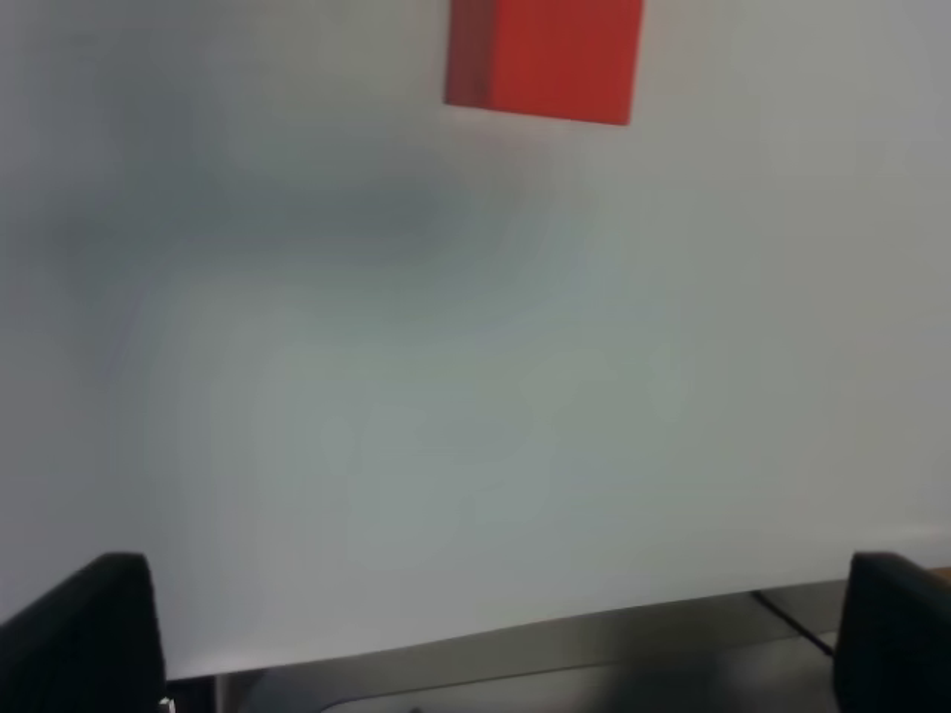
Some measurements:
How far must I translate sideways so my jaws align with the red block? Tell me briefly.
1 centimeter right, approximately.

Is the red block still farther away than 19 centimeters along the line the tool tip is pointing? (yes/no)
No

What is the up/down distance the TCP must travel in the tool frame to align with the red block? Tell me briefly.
Around 6 centimeters up, I think.

